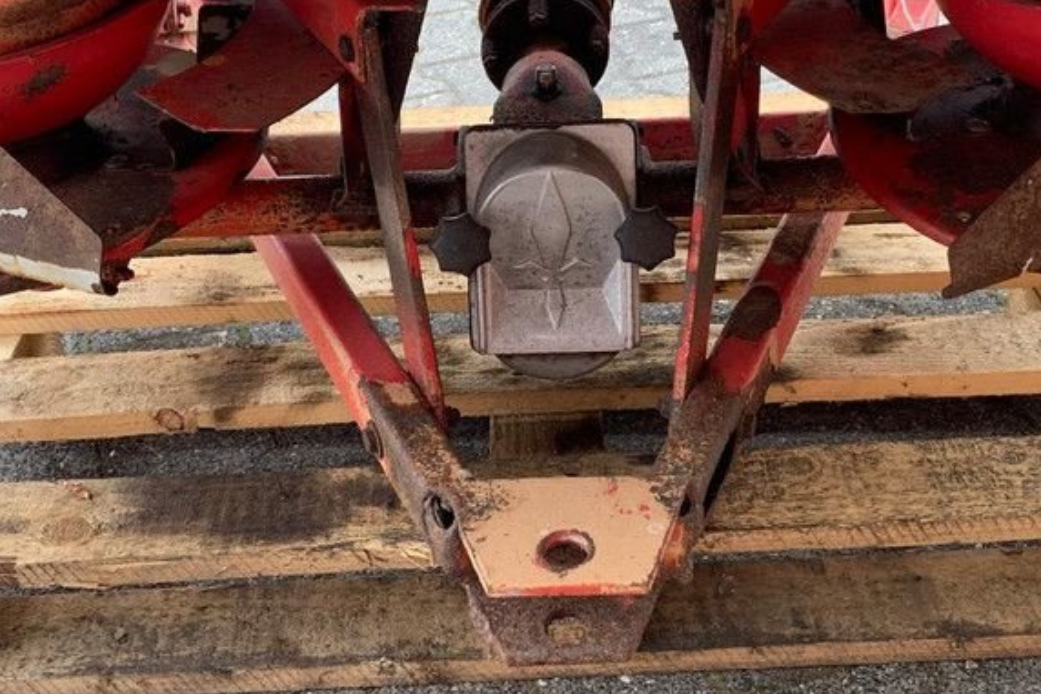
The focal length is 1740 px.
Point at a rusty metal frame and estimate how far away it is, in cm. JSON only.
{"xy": [414, 388], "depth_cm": 138.6}
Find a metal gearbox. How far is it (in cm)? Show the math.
Position in the image: (552, 244)
Endpoints: (548, 130), (557, 377)
Span in pixels = sqrt((557 - 548)^2 + (377 - 130)^2) = 247 px
Physical span ≈ 20.1 cm
Distance from the camera = focal length * physical span / span in pixels = 1740 * 20.1 / 247 = 141.6 cm
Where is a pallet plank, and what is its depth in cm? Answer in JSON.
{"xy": [390, 541], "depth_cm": 138.5}
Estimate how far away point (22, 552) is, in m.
1.410
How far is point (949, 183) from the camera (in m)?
1.391
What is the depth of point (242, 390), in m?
1.662
